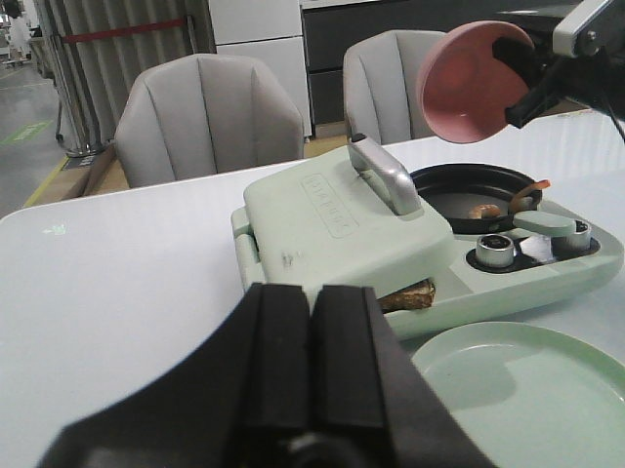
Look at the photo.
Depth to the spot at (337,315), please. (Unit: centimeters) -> Approximately 10.4 cm.
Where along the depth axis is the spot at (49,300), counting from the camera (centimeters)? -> It's 58.8 cm away.
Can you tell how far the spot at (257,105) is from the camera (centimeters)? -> Its depth is about 130.0 cm.
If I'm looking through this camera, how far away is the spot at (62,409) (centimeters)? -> The camera is 42.9 cm from the spot at (62,409).
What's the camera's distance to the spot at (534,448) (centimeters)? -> About 34.4 cm from the camera.
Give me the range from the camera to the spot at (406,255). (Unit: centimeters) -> It's roughly 39.2 cm from the lens.
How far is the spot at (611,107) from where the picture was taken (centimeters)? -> Depth: 41.6 cm.
